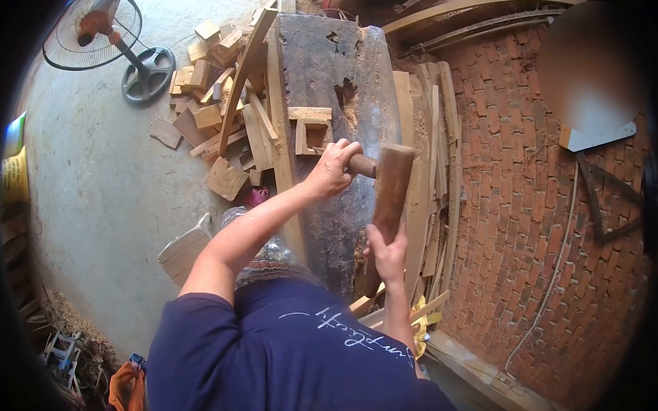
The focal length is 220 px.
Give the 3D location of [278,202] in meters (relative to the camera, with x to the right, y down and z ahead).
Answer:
(-0.080, -0.004, 0.340)

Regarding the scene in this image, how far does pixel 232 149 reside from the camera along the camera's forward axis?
1.086m

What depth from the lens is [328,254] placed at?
2.172 ft

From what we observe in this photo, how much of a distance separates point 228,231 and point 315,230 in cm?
35.0

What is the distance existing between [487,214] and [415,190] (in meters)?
0.691

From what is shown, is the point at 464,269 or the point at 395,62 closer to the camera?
the point at 395,62

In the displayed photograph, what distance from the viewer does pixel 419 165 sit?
101.2cm

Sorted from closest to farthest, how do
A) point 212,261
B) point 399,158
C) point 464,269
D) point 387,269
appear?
point 212,261
point 399,158
point 387,269
point 464,269

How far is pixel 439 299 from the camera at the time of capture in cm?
94.1

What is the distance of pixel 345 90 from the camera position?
0.611 m

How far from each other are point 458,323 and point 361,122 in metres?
2.013

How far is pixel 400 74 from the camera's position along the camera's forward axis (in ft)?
2.951

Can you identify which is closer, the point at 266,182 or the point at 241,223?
the point at 241,223

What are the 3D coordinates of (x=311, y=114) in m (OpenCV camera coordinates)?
(-0.048, -0.248, 0.546)

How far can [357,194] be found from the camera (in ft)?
2.174

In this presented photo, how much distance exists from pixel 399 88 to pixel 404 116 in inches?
5.81

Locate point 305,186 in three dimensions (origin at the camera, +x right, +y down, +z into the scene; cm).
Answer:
(-4.0, -3.2, 36.4)

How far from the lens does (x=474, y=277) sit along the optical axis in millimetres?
1370

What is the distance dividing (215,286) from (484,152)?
157.1 centimetres

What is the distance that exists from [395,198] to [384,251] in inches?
3.65

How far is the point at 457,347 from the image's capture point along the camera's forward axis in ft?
4.929

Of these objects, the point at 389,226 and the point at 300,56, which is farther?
the point at 300,56

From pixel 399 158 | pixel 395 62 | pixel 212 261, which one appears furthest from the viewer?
pixel 395 62
